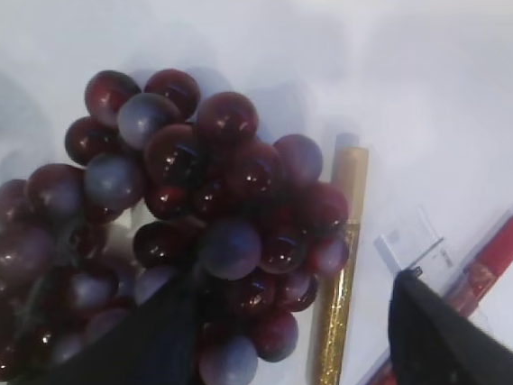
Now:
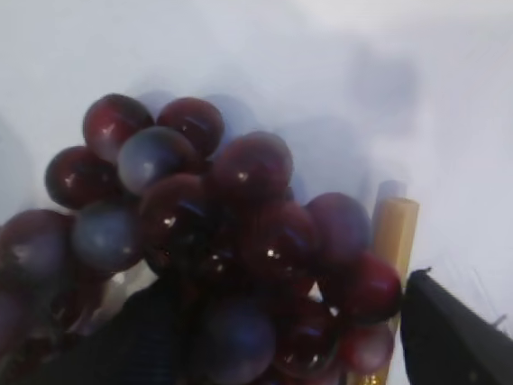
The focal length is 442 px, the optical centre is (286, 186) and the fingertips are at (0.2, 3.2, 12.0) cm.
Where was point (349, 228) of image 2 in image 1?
[307, 159]
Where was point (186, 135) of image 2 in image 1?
[170, 99]
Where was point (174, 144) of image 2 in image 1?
[161, 106]
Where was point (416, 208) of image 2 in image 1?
[366, 153]
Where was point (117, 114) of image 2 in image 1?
[111, 86]
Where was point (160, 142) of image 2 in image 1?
[150, 104]
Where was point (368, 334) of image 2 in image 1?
[326, 242]
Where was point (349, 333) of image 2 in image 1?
[313, 242]
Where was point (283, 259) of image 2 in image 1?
[258, 181]
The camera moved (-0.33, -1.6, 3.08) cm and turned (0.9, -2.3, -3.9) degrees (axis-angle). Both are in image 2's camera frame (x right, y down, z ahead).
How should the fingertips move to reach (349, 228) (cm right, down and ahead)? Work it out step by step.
Same point in image 1: (307, 159)
Lens distortion: small
Corrected for the turn = (307, 159) rotated by (-0.9, 2.3, 3.9) degrees = (326, 168)
Disparity in y = 168 - 228 = -60 px
Pixels from centre = 168 - 186 = -18 px
Depth = (focal length * move down - pixels from centre * move ahead) / disparity = (442 * (-1.6) - (-18) * 3.08) / (-60) = (-707.2 - (-55.44)) / (-60) = -651.76 / (-60) = 10.9 cm
Right of the camera = (x - centre x) * depth / focal length = (349 - 286) * 10.9 / 442 = 1.6 cm
Down from the camera = (y - centre y) * depth / focal length = (228 - 186) * 10.9 / 442 = 1.0 cm
Offset = (right, down, depth) - fingertips = (1.6, 1.0, 10.9) - (0.2, 3.2, 12.0) = (1.4, -2.2, -1.1) cm
If I closed now, would that point be between the fingertips? no
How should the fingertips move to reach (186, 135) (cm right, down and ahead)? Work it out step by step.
Same point in image 1: (170, 99)
Lens distortion: small
Corrected for the turn = (170, 99) rotated by (-0.9, 2.3, 3.9) degrees = (195, 100)
Disparity in y = 100 - 135 = -35 px
Pixels from centre = 100 - 186 = -86 px
Depth = (focal length * move down - pixels from centre * move ahead) / disparity = (442 * (-1.6) - (-86) * 3.08) / (-35) = (-707.2 - (-264.88)) / (-35) = -442.32 / (-35) = 12.6 cm
Right of the camera = (x - centre x) * depth / focal length = (186 - 286) * 12.6 / 442 = -2.9 cm
Down from the camera = (y - centre y) * depth / focal length = (135 - 186) * 12.6 / 442 = -1.5 cm
Offset = (right, down, depth) - fingertips = (-2.9, -1.5, 12.6) - (0.2, 3.2, 12.0) = (-3.1, -4.7, 0.6) cm
If I closed now, would that point be between the fingertips? no
